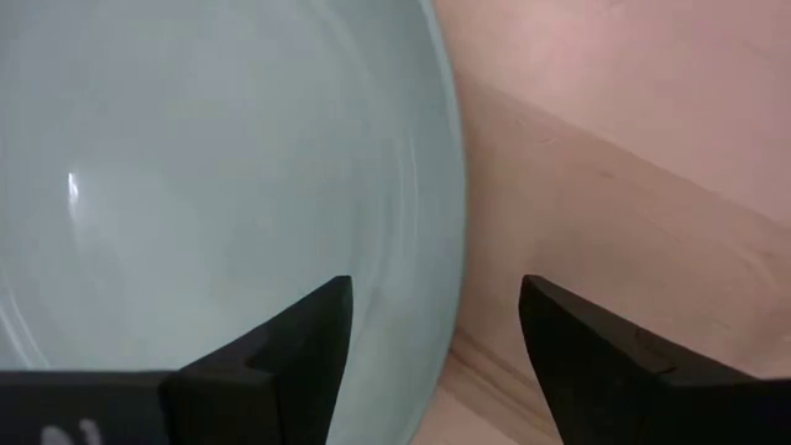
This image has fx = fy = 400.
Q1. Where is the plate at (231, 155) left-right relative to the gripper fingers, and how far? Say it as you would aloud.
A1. Left by three inches.

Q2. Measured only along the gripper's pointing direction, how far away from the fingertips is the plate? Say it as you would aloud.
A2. Two inches.

